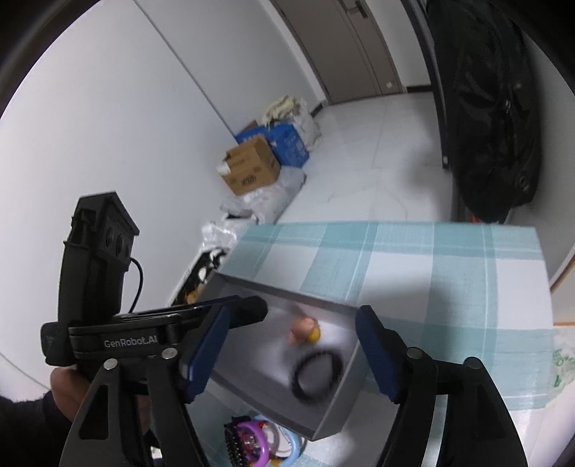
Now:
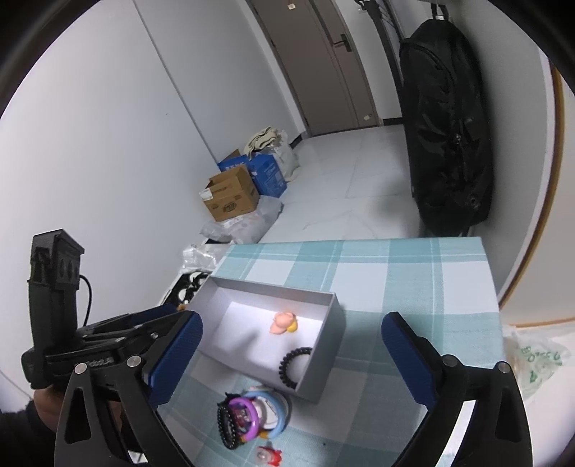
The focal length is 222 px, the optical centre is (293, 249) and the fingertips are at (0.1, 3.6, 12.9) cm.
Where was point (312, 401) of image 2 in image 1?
[336, 428]
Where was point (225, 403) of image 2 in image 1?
[232, 425]
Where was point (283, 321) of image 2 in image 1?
[302, 329]
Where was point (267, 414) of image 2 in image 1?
[279, 440]
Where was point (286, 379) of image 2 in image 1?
[302, 394]
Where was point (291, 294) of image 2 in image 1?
[313, 300]
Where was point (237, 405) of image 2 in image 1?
[245, 430]
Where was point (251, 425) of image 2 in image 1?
[260, 451]
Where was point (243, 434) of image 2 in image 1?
[251, 461]
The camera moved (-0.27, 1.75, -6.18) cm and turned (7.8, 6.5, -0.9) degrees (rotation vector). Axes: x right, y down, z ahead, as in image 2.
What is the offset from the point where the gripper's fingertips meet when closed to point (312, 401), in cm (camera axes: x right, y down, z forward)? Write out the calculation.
Same point in image 1: (336, 428)
Lens distortion: too large to triangulate
Depth ≈ 16.7 cm
Right of the camera ≈ 1.8 cm
Down from the camera ≈ 13.8 cm
From the fingertips = (right, down, depth) − fingertips = (1.8, 13.8, 16.7) − (0.1, 3.6, 12.9) = (1.7, 10.2, 3.8) cm
If I closed now, would that point be between the fingertips? no
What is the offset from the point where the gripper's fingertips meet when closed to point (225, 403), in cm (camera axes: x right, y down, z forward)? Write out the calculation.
Same point in image 1: (232, 425)
Lens distortion: too large to triangulate
Depth ≈ 17.9 cm
Right of the camera ≈ -6.9 cm
Down from the camera ≈ 15.7 cm
From the fingertips = (right, down, depth) − fingertips = (-6.9, 15.7, 17.9) − (0.1, 3.6, 12.9) = (-7.0, 12.1, 5.0) cm
If I closed now, would that point be between the fingertips? no
